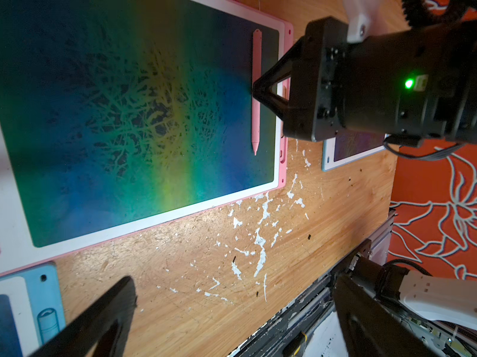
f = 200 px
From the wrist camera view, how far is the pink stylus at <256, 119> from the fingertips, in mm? ~176 mm
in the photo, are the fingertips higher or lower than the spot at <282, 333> higher
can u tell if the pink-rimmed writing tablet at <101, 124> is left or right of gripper left
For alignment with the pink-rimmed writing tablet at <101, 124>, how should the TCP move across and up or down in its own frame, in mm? left 96 mm; up 53 mm
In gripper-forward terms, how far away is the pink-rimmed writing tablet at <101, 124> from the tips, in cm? ~8.2 cm
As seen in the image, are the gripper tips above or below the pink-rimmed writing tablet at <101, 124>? below
